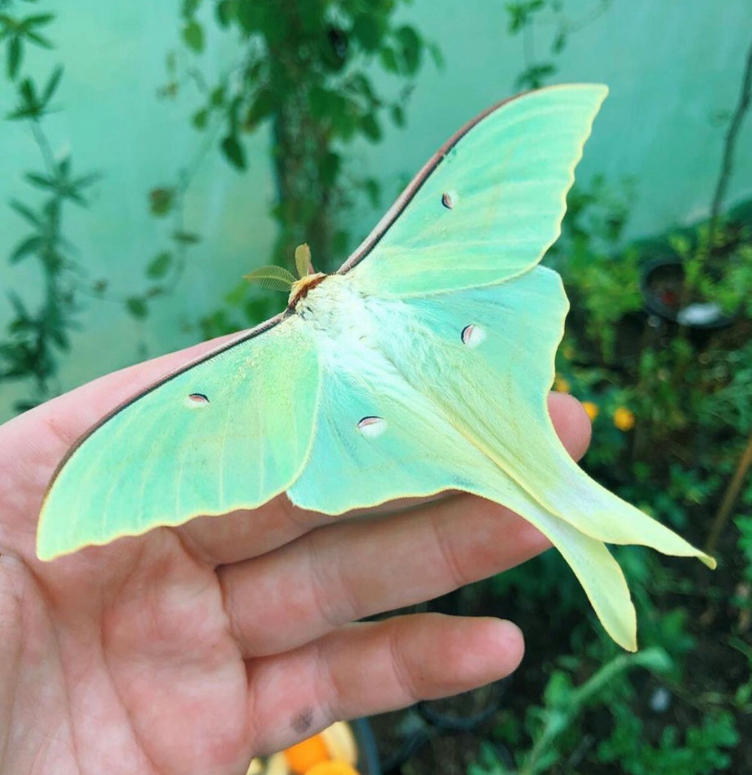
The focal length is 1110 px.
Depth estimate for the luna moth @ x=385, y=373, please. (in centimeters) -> About 18.5 cm from the camera.
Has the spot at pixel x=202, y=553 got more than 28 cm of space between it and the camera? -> No
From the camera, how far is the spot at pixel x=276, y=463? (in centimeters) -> Maybe 17.3 cm.
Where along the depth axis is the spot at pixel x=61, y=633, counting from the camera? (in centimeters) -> Approximately 20.5 cm.
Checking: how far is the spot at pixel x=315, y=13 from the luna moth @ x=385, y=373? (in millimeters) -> I'd say 120 mm.
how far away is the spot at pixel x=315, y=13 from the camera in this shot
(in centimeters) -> Around 26.5 cm.
